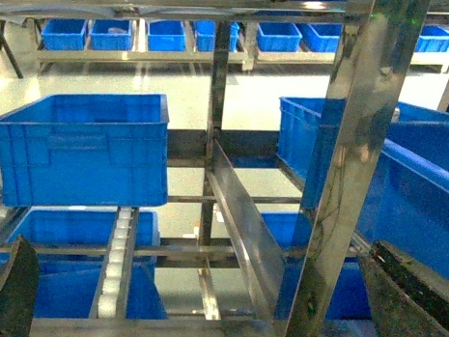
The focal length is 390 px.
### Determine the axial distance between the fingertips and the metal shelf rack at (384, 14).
approx. 19.3 cm

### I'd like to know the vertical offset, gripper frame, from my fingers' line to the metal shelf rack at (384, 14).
up: 3.1 cm

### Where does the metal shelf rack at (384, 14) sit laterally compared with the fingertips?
right: 13.3 cm

